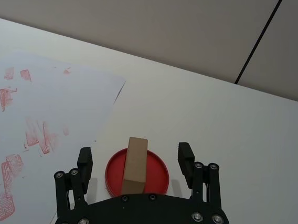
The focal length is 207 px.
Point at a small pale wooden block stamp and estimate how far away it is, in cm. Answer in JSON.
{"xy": [135, 164], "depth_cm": 17.7}
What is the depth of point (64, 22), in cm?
41.1
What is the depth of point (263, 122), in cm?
29.1
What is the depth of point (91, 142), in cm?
24.1
